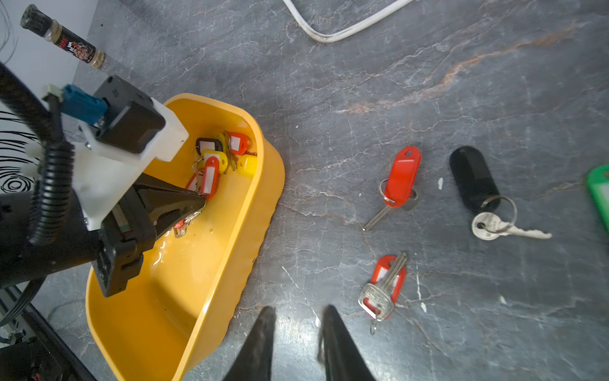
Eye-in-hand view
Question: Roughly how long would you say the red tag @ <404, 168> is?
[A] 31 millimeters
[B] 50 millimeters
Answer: [B]

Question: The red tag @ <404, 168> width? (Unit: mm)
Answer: 19 millimeters.

